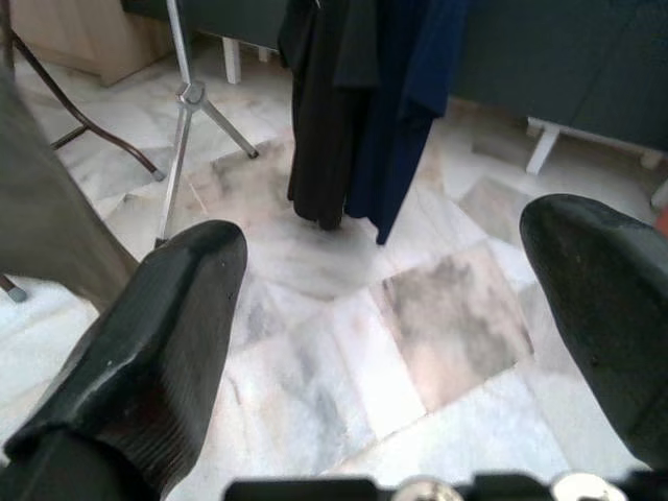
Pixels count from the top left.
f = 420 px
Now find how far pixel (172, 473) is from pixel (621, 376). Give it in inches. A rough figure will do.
3 inches
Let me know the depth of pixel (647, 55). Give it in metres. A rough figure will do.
0.95 metres
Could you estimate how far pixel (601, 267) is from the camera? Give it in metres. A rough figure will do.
0.07 metres
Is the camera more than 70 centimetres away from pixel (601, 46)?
Yep
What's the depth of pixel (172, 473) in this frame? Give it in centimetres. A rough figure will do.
7 centimetres
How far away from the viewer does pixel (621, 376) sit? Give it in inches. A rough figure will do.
3 inches
